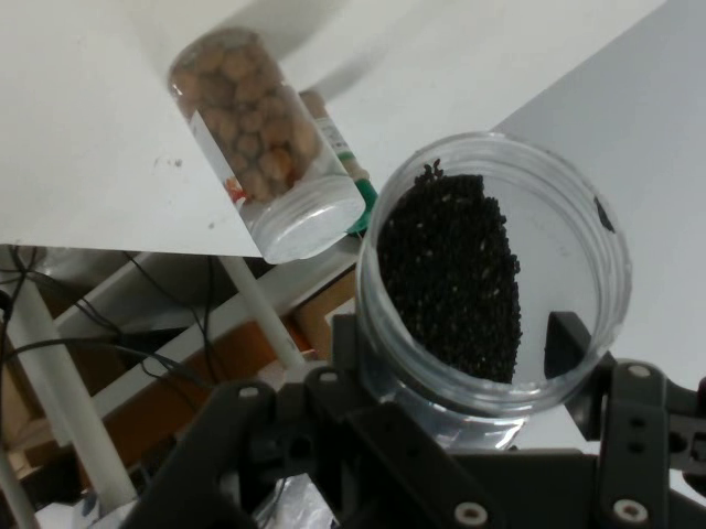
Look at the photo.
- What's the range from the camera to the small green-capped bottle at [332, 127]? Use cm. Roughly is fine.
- ~48 centimetres
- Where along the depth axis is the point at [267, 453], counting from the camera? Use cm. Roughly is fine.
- ~13 centimetres
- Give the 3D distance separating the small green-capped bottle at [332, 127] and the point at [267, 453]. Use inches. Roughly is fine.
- ~15 inches
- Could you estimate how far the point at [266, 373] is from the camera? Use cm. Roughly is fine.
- ~131 centimetres
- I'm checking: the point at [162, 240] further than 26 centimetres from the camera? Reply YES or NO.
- YES
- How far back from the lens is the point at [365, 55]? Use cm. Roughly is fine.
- ~48 centimetres
